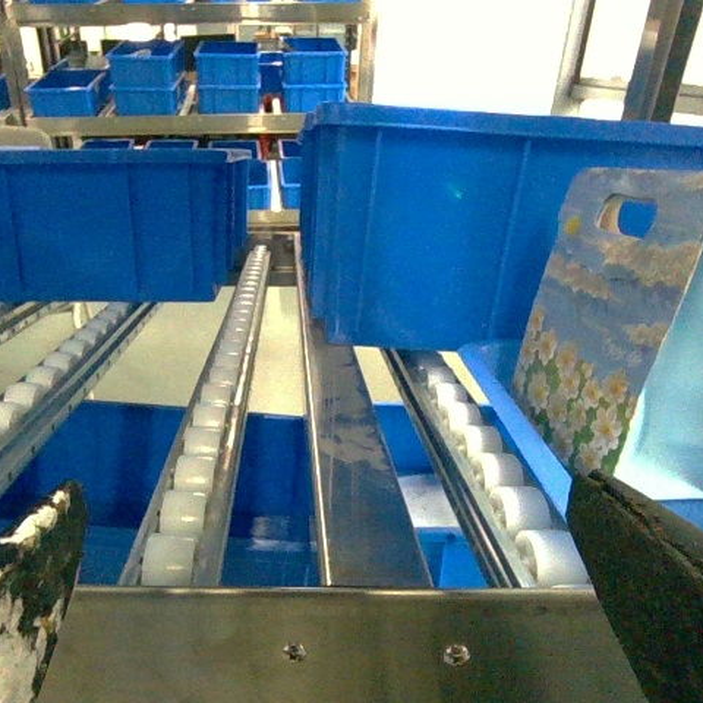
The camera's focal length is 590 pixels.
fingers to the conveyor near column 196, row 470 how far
about 24.6cm
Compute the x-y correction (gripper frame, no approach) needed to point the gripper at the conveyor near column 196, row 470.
left: 5.6cm; down: 15.3cm
